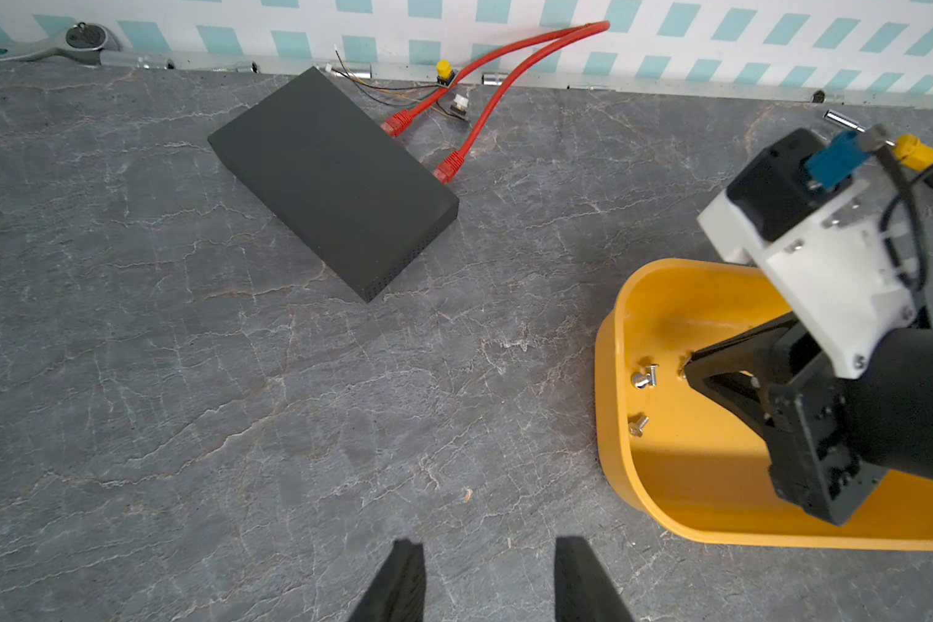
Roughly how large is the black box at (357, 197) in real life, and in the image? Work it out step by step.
Real span ≈ 16.0 cm
Opposite edges: (260, 102), (416, 255)
Apparent span = √((416 - 260)² + (255 - 102)²) = 219 px
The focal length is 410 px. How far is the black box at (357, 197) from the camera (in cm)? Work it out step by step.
Distance = focal length · real span / apparent span = 410 · 16.0 / 219 = 30.0 cm
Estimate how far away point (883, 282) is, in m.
0.171
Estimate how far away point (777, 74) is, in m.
0.469
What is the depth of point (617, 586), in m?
0.274
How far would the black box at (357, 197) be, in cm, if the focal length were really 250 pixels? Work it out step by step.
Distance = focal length · real span / apparent span = 250 · 16.0 / 219 = 18.3 cm
